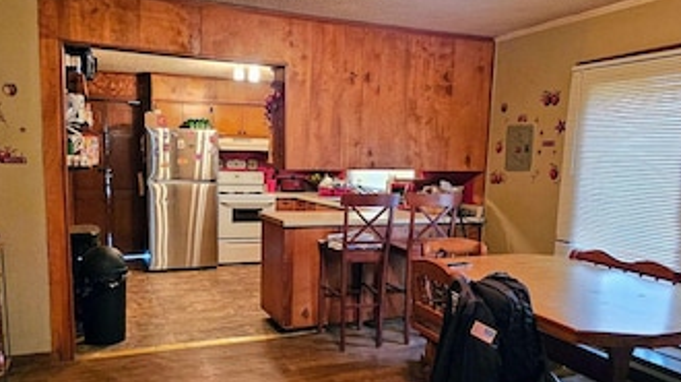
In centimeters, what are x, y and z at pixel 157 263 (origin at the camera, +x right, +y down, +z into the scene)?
(-216, 86, 616)

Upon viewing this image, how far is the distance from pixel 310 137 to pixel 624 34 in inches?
85.1

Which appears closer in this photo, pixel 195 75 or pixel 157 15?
pixel 157 15

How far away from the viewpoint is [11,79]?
3.10 metres

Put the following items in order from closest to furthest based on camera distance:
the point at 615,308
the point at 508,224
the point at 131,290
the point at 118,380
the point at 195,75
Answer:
the point at 615,308 < the point at 118,380 < the point at 508,224 < the point at 131,290 < the point at 195,75

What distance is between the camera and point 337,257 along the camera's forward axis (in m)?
3.93

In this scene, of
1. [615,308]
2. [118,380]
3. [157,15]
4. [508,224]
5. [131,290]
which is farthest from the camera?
[131,290]

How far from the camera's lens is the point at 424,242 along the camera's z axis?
143 inches

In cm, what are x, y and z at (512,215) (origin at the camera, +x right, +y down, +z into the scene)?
(138, 22, 441)

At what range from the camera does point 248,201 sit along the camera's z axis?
21.4 ft

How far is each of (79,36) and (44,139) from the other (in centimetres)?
66

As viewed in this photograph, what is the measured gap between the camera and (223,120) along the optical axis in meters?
7.12

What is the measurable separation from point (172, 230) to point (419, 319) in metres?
4.28

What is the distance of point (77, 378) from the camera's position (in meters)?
2.99

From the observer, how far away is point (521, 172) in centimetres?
435

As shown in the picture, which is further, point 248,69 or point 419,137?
point 248,69

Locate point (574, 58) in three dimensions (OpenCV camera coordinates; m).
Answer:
(1.60, -0.89, 3.89)

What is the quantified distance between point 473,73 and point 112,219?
4689 mm

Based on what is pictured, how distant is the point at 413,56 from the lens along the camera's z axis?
174 inches

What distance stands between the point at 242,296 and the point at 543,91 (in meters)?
3.13

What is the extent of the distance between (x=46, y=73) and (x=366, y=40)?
2.26 metres

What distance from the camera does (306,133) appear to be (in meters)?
4.13

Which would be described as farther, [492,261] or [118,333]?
[118,333]
